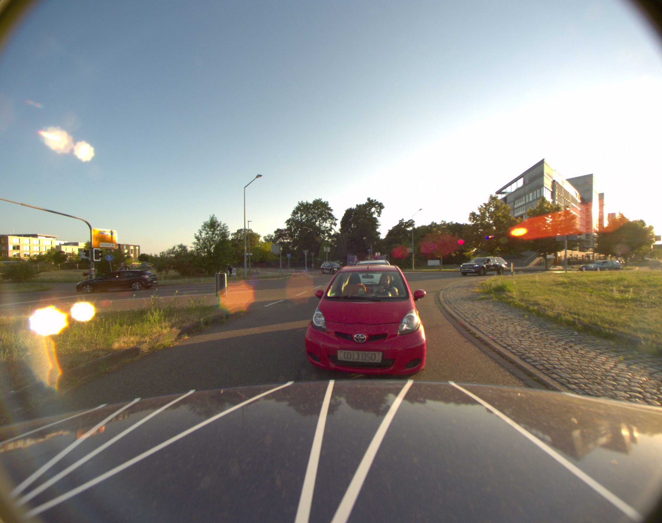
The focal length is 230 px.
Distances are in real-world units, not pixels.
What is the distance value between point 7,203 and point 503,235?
53.0 metres

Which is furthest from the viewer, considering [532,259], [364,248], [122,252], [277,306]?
[532,259]

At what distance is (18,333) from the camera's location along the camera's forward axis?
5.24m

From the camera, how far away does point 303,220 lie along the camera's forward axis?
67.8 m

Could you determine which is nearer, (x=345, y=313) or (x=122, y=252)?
(x=345, y=313)

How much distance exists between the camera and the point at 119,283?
50.7ft

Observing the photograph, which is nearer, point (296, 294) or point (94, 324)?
point (94, 324)

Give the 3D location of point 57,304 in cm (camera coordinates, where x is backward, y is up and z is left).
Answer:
(-1122, -193, 1326)

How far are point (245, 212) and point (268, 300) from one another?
1626cm

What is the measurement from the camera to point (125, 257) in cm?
2552

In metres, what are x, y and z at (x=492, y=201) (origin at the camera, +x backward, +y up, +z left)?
(-41.11, 11.07, -28.28)

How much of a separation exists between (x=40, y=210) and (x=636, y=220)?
100114 millimetres

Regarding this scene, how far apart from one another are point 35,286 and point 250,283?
17.9m

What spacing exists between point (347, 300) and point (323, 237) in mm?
65862

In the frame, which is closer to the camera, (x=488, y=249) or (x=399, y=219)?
(x=488, y=249)

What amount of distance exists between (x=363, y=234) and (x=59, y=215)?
138 feet

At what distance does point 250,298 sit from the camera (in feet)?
36.9

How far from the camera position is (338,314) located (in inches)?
132

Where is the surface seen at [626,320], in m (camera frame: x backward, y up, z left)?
(-4.95, -1.20, -6.27)

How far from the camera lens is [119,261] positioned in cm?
2434

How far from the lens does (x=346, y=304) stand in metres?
4.69

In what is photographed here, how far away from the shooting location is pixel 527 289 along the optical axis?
33.4 ft

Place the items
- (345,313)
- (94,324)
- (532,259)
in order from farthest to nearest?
(532,259) → (94,324) → (345,313)
